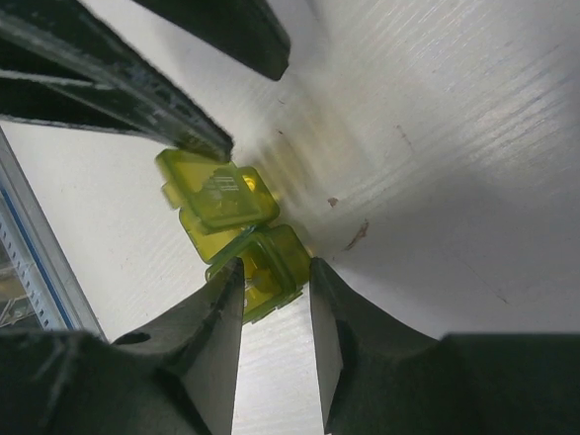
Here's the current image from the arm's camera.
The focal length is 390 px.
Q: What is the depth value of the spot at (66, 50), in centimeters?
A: 7.9 centimeters
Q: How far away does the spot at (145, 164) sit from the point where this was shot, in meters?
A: 0.212 meters
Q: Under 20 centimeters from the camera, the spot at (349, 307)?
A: yes
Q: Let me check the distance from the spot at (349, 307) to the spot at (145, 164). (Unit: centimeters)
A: 16.0 centimeters
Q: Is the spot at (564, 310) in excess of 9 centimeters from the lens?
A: yes
